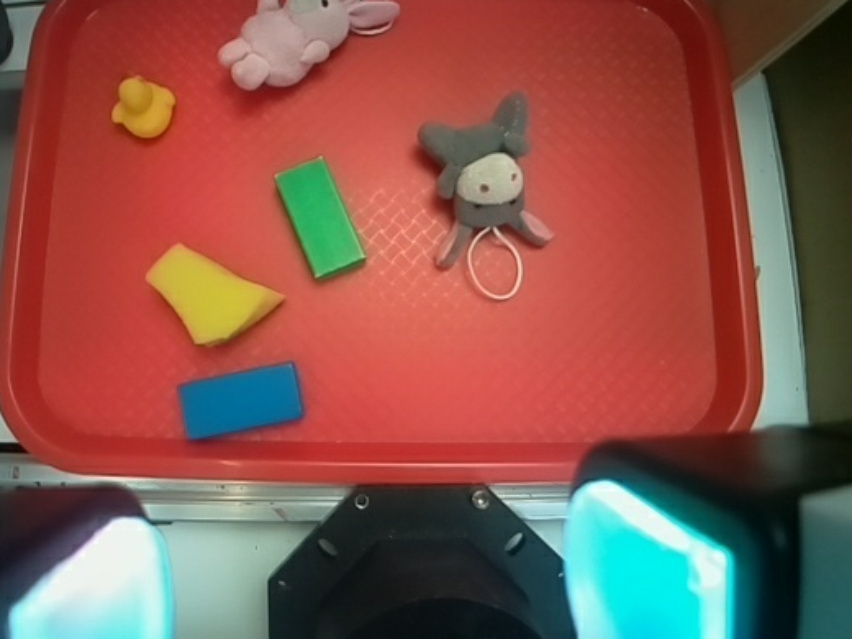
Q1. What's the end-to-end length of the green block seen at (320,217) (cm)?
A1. roughly 6.0 cm

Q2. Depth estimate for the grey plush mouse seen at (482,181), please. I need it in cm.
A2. roughly 26.2 cm

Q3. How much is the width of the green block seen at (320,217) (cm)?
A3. roughly 2.9 cm

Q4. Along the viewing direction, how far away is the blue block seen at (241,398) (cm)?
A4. roughly 27.1 cm

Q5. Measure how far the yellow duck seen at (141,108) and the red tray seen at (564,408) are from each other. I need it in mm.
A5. roughly 278 mm

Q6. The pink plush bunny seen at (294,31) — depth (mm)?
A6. roughly 279 mm

